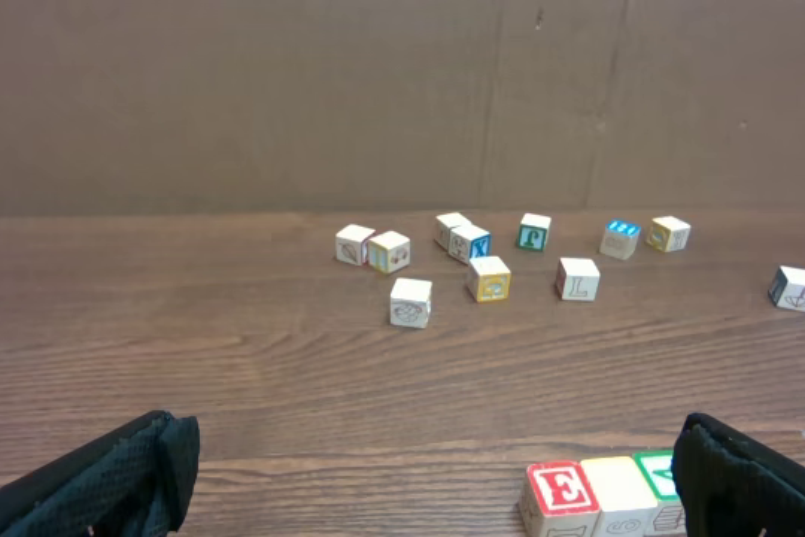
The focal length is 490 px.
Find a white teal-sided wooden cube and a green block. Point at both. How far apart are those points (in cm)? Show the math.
White teal-sided wooden cube: pixel (796, 290), depth ≈ 43.8 cm
Green block: pixel (655, 461), depth ≈ 26.0 cm
Gap in the image plane ≈ 23.5 cm
Depth gap = 43.8 - 26.0 = 17.8 cm
Straight-line distance = √(gap in the image plane² + depth gap²) = √(23.5² + 17.8²) = 29.5 cm
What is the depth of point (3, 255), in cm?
49.4
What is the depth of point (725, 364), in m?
0.378
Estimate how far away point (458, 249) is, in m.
0.505
